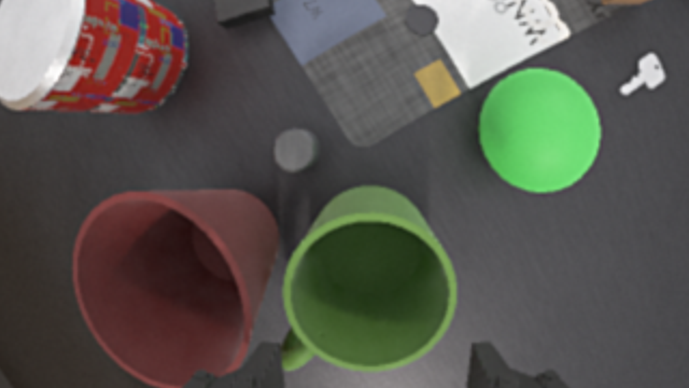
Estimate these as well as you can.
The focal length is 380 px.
Measured against the claw, the cup located at (x=175, y=279) lies left.
With the gripper as reference, the can located at (x=82, y=44) sits to the left.
From the hand's current position, the ball is to the right.
